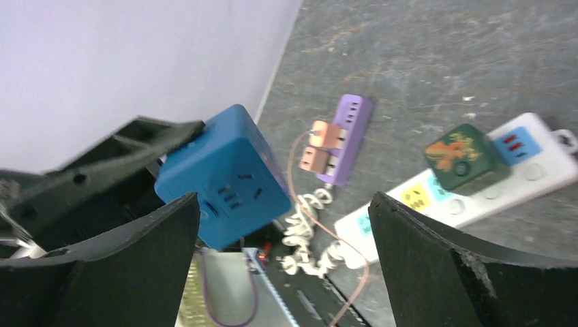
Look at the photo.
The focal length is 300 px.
<question>If the frame were rotated by one half-turn, where would the white power strip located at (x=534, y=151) sit relative to the blue cube socket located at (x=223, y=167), left or right?</question>
<answer>left</answer>
<question>With x counting up from the image's left edge, would assigning the blue cube socket's x to the dark green cube plug by mistake give an x that is too large or too small?</question>
<answer>too small</answer>
<question>If a point cloud filter discards everything beyond a cutoff distance, which of the white power strip or the blue cube socket could survive while the other is cut?</question>
<answer>the blue cube socket</answer>
<question>If the camera faces along -z, as in OpenGL, which would have the larger z coordinate, the blue cube socket or the dark green cube plug?</question>
<answer>the blue cube socket</answer>
